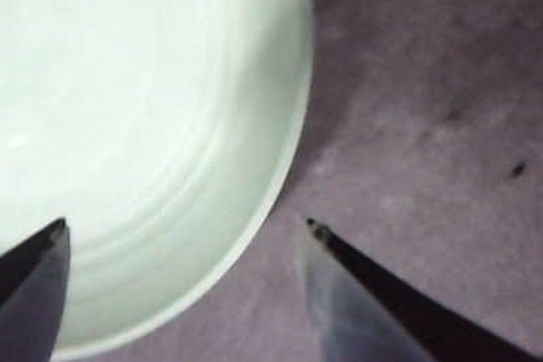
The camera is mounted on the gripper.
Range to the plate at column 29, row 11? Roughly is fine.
19 centimetres
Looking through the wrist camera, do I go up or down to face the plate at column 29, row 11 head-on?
up
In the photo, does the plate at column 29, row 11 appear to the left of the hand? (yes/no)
yes
